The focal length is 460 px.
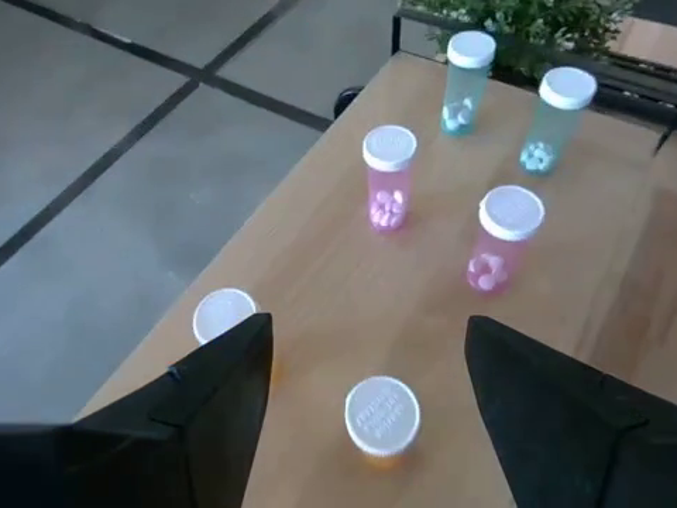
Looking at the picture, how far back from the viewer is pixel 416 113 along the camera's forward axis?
0.322 meters

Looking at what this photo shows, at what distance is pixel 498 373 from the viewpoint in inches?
3.52

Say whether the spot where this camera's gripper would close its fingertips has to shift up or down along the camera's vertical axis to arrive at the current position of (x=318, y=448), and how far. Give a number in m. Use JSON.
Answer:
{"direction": "down", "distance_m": 0.071}

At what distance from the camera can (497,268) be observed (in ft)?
0.754

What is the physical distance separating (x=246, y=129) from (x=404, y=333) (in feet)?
5.453

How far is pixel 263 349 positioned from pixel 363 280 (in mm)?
168

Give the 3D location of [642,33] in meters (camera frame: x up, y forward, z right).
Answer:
(0.276, 0.568, 0.380)

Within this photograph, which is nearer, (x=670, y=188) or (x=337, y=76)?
(x=670, y=188)

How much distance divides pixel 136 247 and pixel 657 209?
1455 mm

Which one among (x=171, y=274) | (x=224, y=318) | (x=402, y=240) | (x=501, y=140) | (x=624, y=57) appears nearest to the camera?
(x=224, y=318)

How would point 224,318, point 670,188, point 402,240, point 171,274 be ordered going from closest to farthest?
point 224,318
point 402,240
point 670,188
point 171,274

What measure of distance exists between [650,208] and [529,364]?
1.486 feet

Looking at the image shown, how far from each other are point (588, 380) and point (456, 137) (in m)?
0.257

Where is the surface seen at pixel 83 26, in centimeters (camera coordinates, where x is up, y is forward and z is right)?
(114.4, 227.5, -127.8)

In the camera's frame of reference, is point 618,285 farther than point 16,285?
No

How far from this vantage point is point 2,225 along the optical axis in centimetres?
160.9

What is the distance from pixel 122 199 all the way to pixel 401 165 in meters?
1.621

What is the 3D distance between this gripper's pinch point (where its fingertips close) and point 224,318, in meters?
0.093

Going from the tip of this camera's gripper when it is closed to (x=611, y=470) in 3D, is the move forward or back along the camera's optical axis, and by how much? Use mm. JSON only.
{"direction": "back", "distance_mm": 49}

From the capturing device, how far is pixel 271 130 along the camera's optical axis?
1749mm

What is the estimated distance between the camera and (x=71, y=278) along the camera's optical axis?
147.0cm

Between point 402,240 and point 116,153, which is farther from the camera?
point 116,153

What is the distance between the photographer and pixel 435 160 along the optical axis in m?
0.298

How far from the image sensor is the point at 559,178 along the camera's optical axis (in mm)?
281

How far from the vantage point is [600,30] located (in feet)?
1.232

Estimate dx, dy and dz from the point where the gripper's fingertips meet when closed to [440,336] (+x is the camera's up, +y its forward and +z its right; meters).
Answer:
(-0.022, 0.125, 0.043)

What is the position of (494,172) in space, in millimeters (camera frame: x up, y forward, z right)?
(51, 288, 98)
